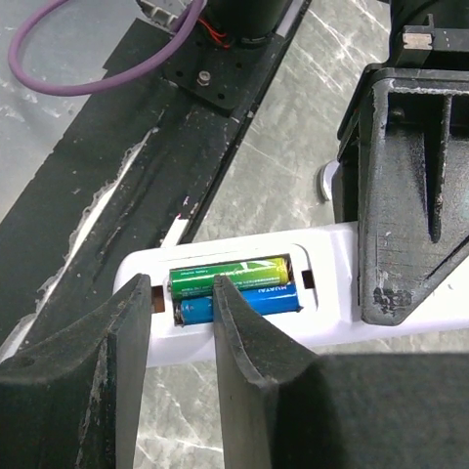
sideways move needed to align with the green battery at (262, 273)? 2.9 cm to the right
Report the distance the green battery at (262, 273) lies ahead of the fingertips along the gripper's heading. 0.5 cm
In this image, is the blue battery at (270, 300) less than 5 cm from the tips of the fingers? yes
